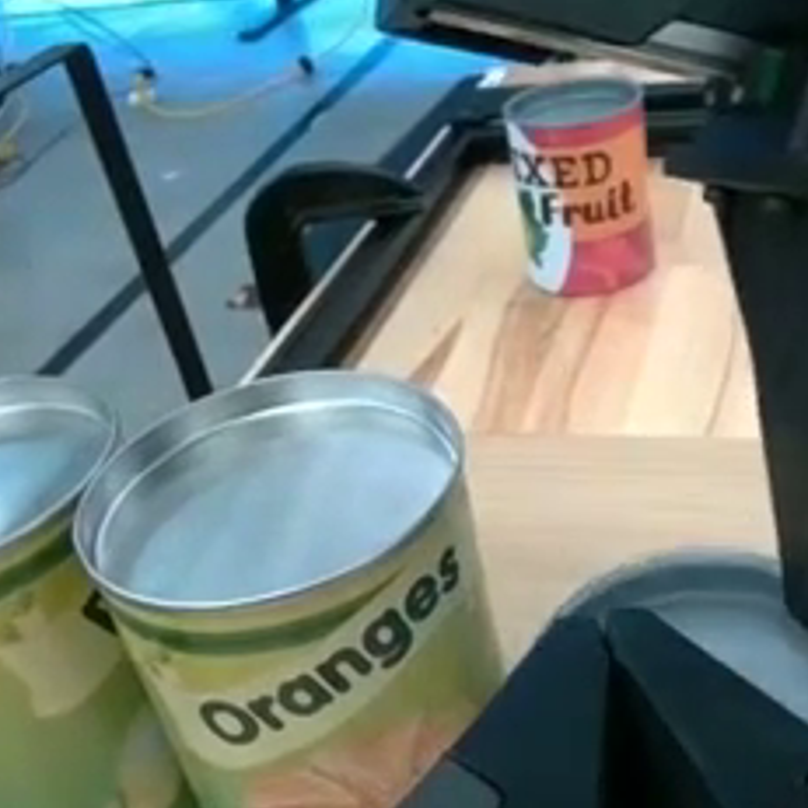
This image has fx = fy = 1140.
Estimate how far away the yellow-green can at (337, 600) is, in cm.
19.4
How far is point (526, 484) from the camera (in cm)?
35.2
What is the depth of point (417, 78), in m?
3.439
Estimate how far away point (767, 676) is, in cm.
20.0
